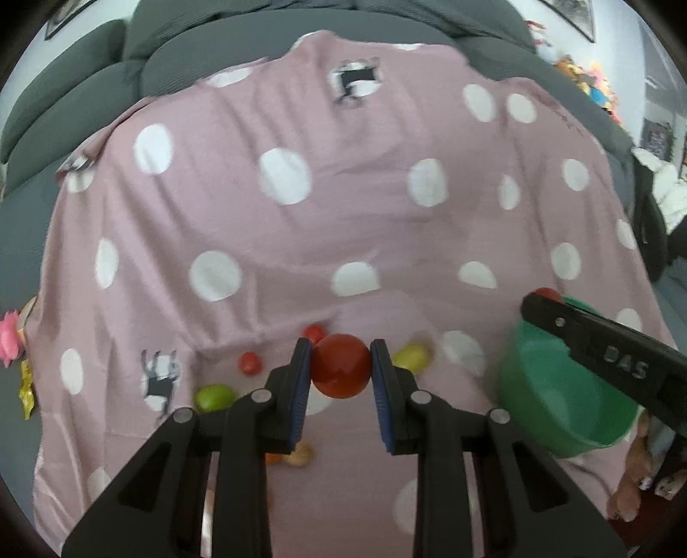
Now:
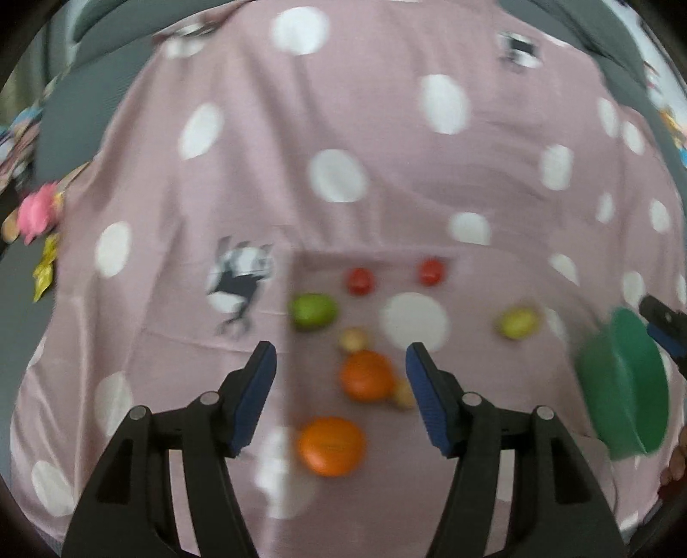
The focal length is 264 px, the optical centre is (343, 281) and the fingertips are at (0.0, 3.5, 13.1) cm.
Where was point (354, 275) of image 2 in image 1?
[242, 360]
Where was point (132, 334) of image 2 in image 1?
[101, 437]
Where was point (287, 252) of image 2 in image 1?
[188, 354]
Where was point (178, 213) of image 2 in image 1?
[107, 336]
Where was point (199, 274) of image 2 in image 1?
[134, 384]
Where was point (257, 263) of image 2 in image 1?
[171, 366]
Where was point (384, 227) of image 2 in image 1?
[261, 310]
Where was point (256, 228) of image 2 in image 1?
[162, 338]
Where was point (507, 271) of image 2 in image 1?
[393, 311]
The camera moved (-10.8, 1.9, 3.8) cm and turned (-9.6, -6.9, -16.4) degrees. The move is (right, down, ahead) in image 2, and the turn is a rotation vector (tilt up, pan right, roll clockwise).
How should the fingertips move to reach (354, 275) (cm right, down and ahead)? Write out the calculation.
Same point in image 1: (242, 360)
Lens distortion: too large to triangulate
Depth: about 26.5 cm
Right of the camera = (x - centre x) * depth / focal length = (354 - 343) * 26.5 / 264 = 1.1 cm
Down from the camera = (y - centre y) * depth / focal length = (275 - 281) * 26.5 / 264 = -0.6 cm
Offset = (right, down, depth) - fingertips = (1.1, -0.6, 26.5) - (0.0, 3.5, 13.1) = (1.1, -4.1, 13.4) cm
Is that point where the fingertips would close? no
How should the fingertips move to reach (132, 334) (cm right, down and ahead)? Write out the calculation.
Same point in image 1: (101, 437)
Lens distortion: too large to triangulate
Depth: about 20.2 cm
Right of the camera: about -21.6 cm
Down from the camera: about 5.4 cm
Offset = (right, down, depth) - fingertips = (-21.6, 5.4, 20.2) - (0.0, 3.5, 13.1) = (-21.6, 1.9, 7.1) cm
Is that point where the fingertips would close? no
